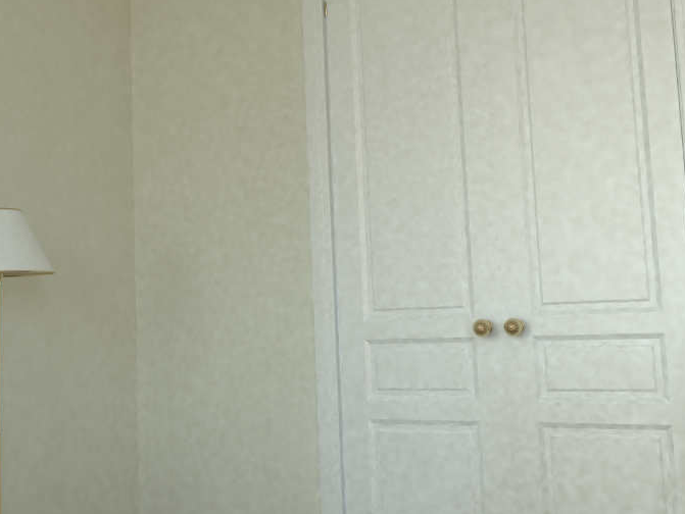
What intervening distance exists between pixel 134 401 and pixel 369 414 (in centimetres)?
119

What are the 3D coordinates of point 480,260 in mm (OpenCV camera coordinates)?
(544, 13, 3588)

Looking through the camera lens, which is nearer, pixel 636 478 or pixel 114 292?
pixel 636 478

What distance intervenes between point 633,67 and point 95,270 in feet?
7.97

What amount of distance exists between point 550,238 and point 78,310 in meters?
2.03

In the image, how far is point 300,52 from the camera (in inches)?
156

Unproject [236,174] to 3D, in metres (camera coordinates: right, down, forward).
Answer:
(-0.48, -0.37, 4.08)

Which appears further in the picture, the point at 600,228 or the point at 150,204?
the point at 150,204

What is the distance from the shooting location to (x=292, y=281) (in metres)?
3.94

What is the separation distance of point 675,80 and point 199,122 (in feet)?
6.82

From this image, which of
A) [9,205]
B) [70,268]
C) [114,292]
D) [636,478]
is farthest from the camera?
[114,292]

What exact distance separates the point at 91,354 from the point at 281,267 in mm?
925

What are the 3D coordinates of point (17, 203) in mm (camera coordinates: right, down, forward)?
(-1321, -218, 3659)

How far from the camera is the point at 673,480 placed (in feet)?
10.7

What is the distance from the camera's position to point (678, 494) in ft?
10.7

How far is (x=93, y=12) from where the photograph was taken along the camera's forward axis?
4132 mm

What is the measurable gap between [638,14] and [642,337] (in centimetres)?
119

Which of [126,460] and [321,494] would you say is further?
[126,460]

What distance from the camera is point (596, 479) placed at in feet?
11.1

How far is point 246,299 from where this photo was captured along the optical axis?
404 centimetres

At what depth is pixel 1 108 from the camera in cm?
360

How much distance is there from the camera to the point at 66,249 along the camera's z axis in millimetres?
3904

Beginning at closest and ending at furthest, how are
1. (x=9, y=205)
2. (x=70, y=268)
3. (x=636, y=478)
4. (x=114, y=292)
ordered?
(x=636, y=478), (x=9, y=205), (x=70, y=268), (x=114, y=292)
